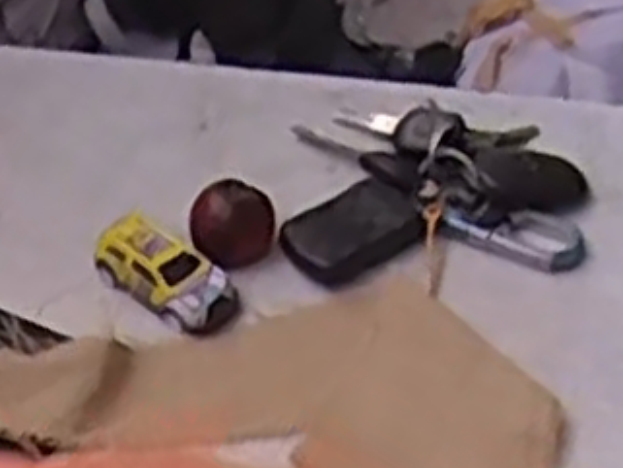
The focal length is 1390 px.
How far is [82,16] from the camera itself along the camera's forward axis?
1243 mm

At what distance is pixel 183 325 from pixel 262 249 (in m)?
0.05

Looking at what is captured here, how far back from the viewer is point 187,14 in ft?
3.98

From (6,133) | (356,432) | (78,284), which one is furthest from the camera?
(6,133)

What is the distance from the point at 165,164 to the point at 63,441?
0.16 m

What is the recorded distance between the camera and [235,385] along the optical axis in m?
0.54

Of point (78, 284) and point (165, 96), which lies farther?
point (165, 96)

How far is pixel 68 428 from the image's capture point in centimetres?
52.0

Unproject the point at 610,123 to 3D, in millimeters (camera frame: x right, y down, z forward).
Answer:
(136, -50, 642)

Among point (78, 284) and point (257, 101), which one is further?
point (257, 101)

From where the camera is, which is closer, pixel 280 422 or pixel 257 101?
pixel 280 422

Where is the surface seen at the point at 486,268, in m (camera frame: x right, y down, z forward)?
(0.072, 0.014, 0.578)

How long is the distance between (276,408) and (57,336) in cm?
9.3

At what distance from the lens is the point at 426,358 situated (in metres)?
0.53

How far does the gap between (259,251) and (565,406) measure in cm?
13.9

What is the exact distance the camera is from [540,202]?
595 mm

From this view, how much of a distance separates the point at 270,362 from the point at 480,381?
0.08 metres

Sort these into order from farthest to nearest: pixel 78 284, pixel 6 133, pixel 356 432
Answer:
pixel 6 133 → pixel 78 284 → pixel 356 432

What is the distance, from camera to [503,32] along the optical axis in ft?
4.11

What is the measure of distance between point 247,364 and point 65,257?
0.330ft

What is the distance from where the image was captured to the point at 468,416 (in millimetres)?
513

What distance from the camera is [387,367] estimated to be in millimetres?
535

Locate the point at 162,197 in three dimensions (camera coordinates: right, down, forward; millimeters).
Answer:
(-67, -17, 619)
